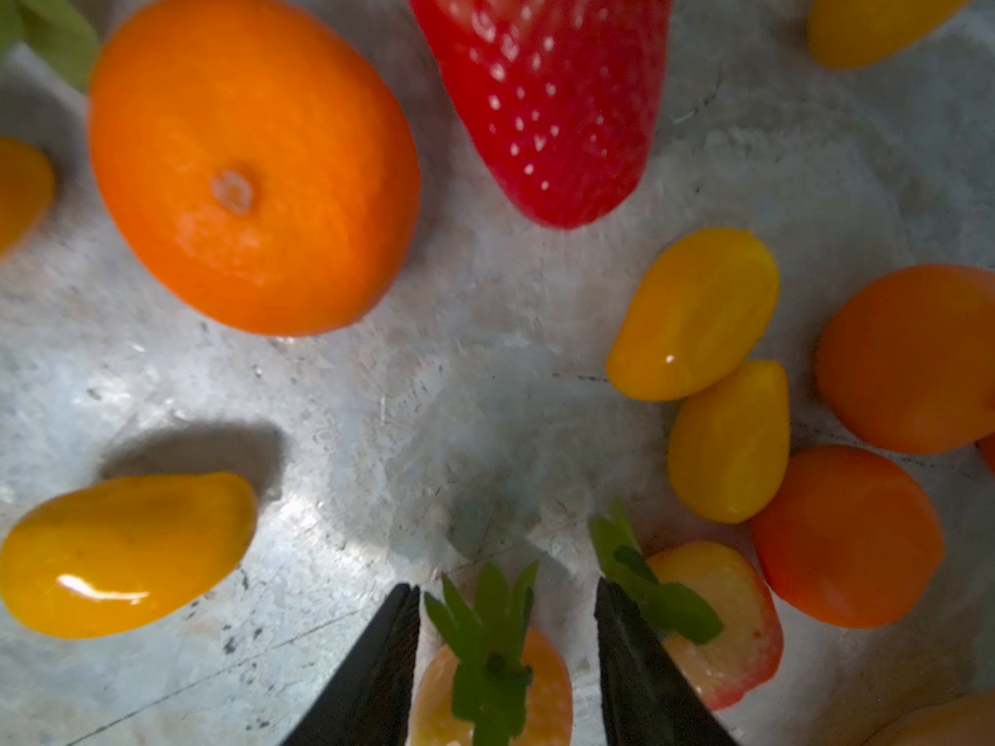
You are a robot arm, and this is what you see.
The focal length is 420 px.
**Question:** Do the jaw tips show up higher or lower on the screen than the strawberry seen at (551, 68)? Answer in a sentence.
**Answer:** In the photo, the jaw tips appear lower than the strawberry seen at (551, 68).

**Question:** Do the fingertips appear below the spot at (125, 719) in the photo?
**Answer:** No.

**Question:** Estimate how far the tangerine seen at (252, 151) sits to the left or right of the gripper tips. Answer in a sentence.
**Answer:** Measured left/right from the fingertips, the tangerine seen at (252, 151) sits 3 centimeters to the left.

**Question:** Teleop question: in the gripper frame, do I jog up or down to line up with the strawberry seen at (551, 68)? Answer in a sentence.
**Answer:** In the tool frame, the vertical direction toward the strawberry seen at (551, 68) is up.

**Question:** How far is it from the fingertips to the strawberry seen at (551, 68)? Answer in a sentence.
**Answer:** The gap from the gripper tips to the strawberry seen at (551, 68) is around 10 centimeters.

